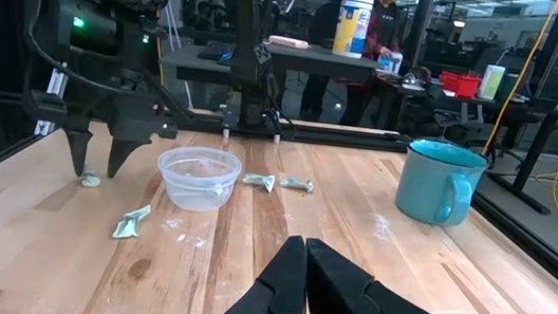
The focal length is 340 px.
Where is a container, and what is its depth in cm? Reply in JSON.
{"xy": [201, 169], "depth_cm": 50.4}
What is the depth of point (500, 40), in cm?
336.4
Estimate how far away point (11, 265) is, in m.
0.310
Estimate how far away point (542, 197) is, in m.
2.921
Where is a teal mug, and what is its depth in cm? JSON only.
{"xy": [443, 170], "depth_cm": 44.6}
